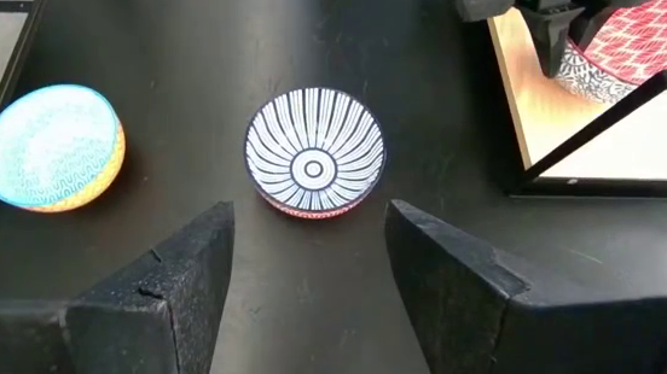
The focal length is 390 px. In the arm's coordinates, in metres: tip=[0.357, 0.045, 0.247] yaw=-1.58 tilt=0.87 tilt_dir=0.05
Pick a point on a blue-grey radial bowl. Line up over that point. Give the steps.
Blue-grey radial bowl: at (314, 163)
Spot straight below the gripper: (314, 324)
Offset right in the image: about 0.006 m
Offset up in the image: about 0.142 m
Image right, in the arm's axes = (cos(yaw), sin(yaw)) = (cos(-1.58), sin(-1.58)) = (-0.009, -1.000)
Image up, in the arm's axes = (-sin(yaw), cos(yaw)) = (1.000, -0.009)
Move = offset right * image right + offset up * image up = 0.006 * (-0.009, -1.000) + 0.142 * (1.000, -0.009) = (0.142, -0.007) m
New position = tip + move = (0.357, 0.045) + (0.142, -0.007) = (0.499, 0.038) m
Length of the move = sqrt(0.142^2 + (-0.007)^2) = 0.142 m
Lined up already (within 0.02 m)? 0.142 >= 0.02, so no
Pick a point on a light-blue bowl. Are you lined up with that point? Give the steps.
Light-blue bowl: at (48, 148)
Spot straight below the gripper: (314, 324)
Offset right in the image: about -0.248 m
Offset up in the image: about 0.154 m
Image right, in the arm's axes = (cos(yaw), sin(yaw)) = (cos(-1.58), sin(-1.58)) = (-0.009, -1.000)
Image up, in the arm's axes = (-sin(yaw), cos(yaw)) = (1.000, -0.009)
Move = offset right * image right + offset up * image up = -0.248 * (-0.009, -1.000) + 0.154 * (1.000, -0.009) = (0.156, 0.247) m
New position = tip + move = (0.357, 0.045) + (0.156, 0.247) = (0.513, 0.292) m
Length of the move = sqrt(0.156^2 + 0.247^2) = 0.292 m
Lined up (within 0.02 m)? 0.292 >= 0.02, so no
